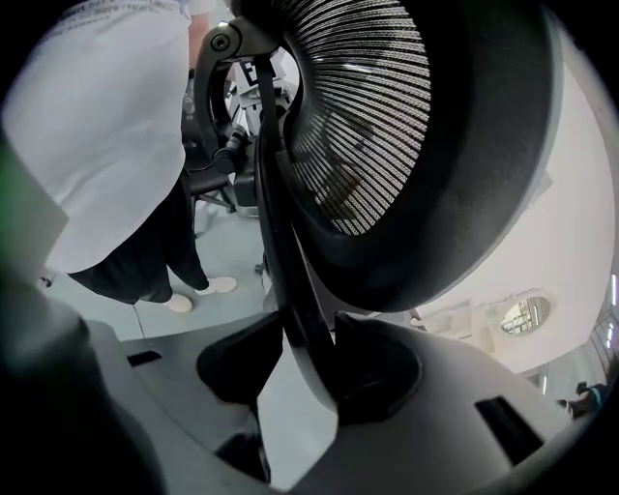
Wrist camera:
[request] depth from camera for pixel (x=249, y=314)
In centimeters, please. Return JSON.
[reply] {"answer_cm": 82.7}
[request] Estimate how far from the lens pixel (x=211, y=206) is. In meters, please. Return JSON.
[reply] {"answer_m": 1.076}
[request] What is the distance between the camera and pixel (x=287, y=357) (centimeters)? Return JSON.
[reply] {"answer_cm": 77.4}
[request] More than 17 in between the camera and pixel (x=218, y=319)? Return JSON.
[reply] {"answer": true}
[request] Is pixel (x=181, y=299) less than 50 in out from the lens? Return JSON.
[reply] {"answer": true}
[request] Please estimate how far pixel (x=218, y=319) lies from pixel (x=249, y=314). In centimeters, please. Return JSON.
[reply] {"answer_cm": 19.3}
